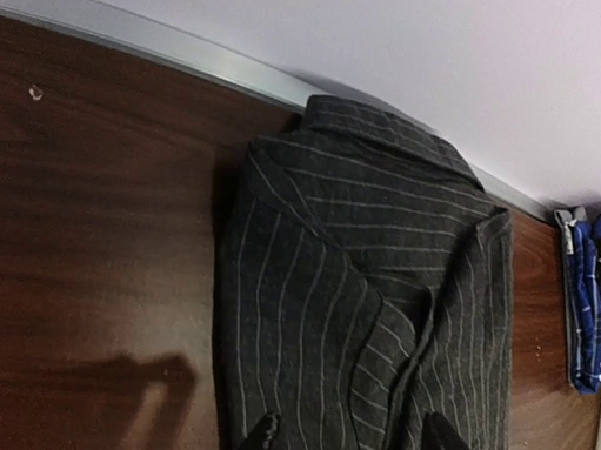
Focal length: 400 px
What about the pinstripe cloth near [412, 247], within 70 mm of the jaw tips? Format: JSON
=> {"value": false}
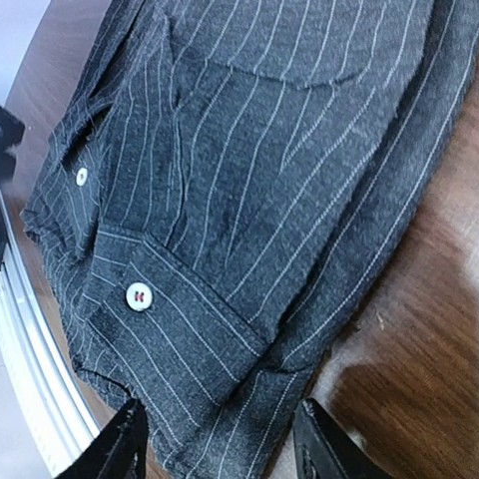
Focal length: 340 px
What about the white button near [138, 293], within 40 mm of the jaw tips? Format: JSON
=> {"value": false}
